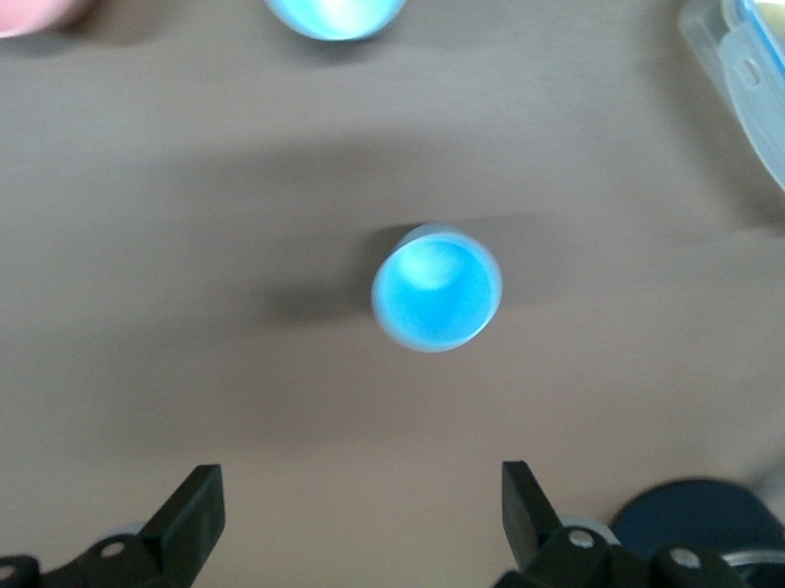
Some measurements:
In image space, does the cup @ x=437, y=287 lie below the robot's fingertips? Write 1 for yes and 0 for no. 0.
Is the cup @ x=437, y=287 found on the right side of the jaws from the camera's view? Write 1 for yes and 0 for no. 1
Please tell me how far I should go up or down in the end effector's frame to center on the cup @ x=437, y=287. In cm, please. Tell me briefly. You need 4.1 cm up.
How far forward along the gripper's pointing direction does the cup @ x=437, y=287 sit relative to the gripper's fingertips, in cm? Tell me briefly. 22.7 cm along the approach axis.
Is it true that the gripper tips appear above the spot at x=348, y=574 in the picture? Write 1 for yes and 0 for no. 1.
